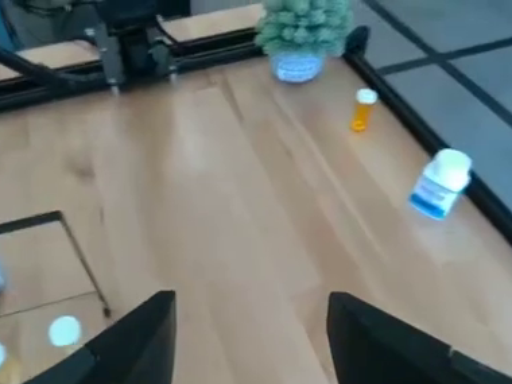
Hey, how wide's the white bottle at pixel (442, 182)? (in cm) 5.4 centimetres
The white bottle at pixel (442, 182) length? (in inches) I'd put the white bottle at pixel (442, 182) at 3.5 inches.
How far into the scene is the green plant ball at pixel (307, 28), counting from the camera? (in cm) The depth is 66.2 centimetres.
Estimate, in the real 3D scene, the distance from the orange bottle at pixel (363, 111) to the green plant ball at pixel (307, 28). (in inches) roughly 6.1 inches
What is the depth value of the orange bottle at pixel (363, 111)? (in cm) Looks like 64.7 centimetres.
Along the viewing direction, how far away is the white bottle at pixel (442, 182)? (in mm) That's 531 millimetres.
